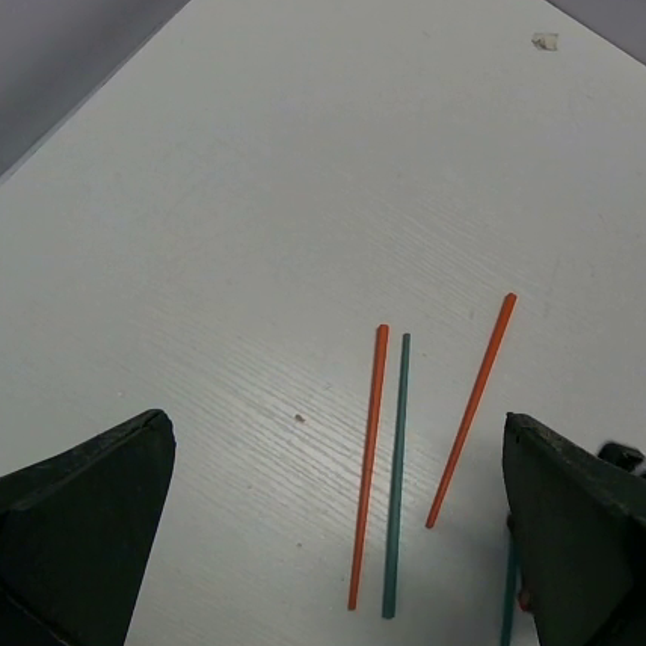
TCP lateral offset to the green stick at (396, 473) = right: 3 cm
